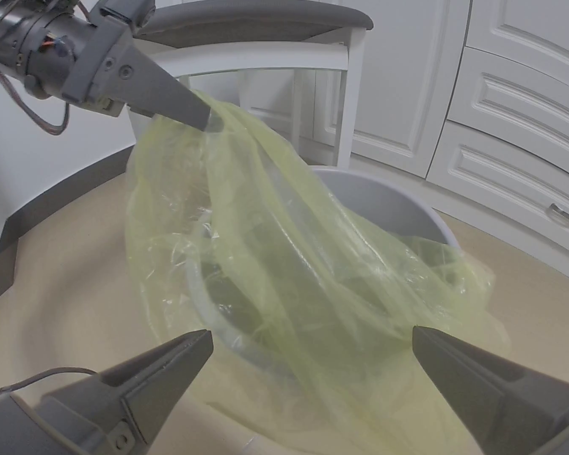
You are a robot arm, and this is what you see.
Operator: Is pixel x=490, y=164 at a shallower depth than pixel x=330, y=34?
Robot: no
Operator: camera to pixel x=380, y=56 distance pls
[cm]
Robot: 43.7 centimeters
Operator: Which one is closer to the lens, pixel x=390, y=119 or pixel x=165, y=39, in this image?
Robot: pixel x=165, y=39
